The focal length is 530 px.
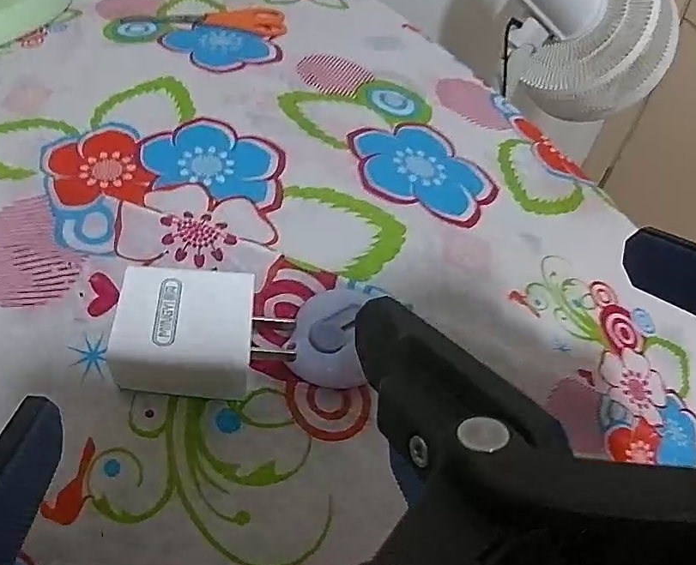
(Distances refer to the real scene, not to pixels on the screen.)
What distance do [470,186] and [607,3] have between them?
0.524 metres

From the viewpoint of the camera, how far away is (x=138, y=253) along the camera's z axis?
0.664 ft

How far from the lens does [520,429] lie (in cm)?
7.2

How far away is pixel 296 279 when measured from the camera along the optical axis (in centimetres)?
21.2

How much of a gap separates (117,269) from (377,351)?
0.137m

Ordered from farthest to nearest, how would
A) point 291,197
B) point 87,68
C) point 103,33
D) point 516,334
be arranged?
point 103,33 > point 87,68 > point 291,197 > point 516,334

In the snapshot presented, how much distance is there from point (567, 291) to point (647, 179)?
1099mm

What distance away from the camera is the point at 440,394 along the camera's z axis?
0.082 m

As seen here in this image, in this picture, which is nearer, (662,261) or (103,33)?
(662,261)

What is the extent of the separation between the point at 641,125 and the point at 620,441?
114.0 centimetres

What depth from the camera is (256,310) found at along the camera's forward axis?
7.80 inches

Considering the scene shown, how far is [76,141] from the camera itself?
0.240 metres

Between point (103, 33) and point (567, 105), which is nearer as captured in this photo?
point (103, 33)

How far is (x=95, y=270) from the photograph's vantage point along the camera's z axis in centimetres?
19.2

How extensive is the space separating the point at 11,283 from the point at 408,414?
0.175 meters

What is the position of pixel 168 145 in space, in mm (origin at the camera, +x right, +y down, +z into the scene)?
(-89, -70, 251)

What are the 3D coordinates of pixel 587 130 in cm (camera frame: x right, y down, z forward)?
(61.0, -35.7, 117.7)

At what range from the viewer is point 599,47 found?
1.916 feet

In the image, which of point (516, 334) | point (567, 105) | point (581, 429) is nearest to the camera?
point (581, 429)

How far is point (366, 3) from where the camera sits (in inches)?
17.02

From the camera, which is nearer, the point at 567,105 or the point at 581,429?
the point at 581,429

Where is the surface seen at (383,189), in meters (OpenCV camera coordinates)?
(0.018, -0.045, 0.260)

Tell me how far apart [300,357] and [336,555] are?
0.069 m
